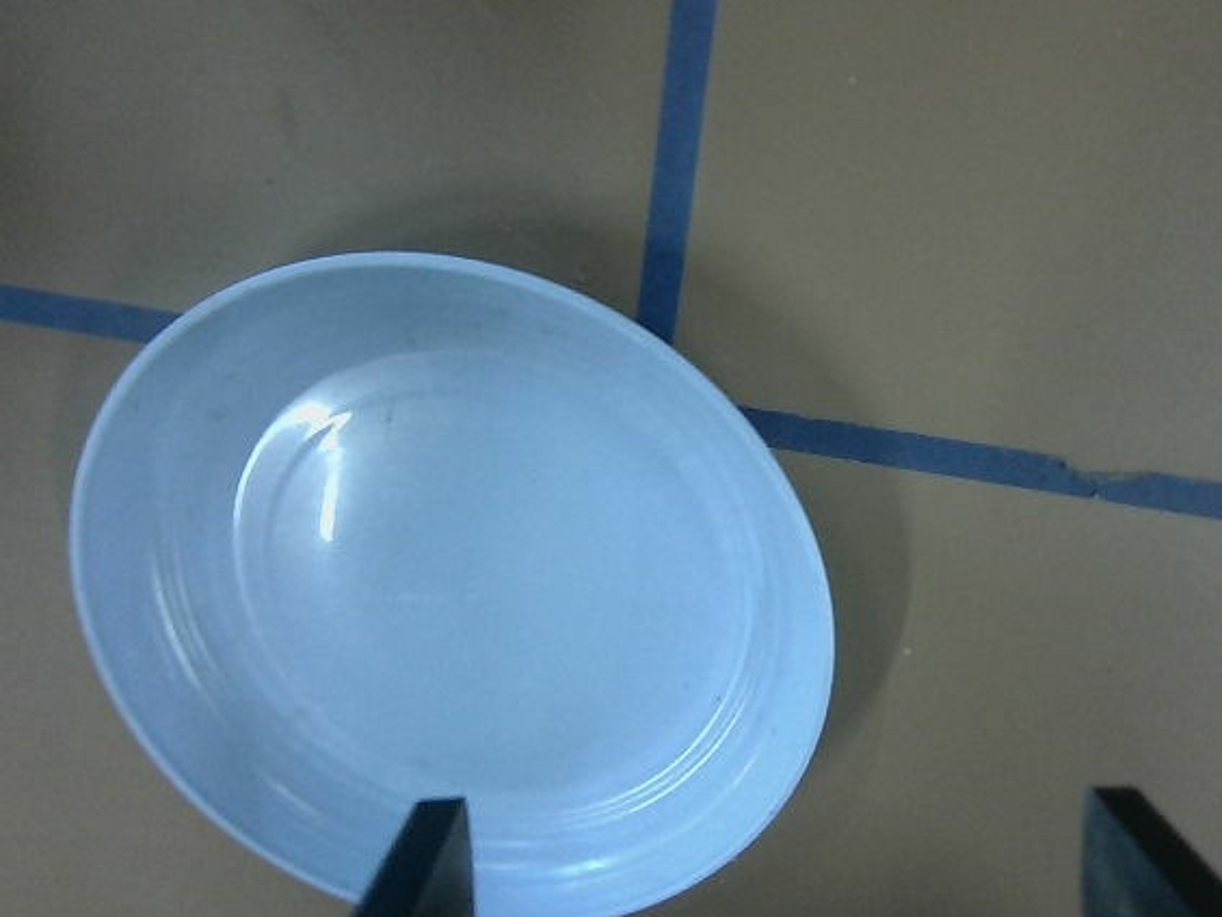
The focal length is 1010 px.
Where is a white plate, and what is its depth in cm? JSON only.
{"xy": [424, 533], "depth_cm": 27.0}
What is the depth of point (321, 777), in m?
0.301
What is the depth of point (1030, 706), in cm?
27.5
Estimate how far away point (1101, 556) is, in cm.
25.7
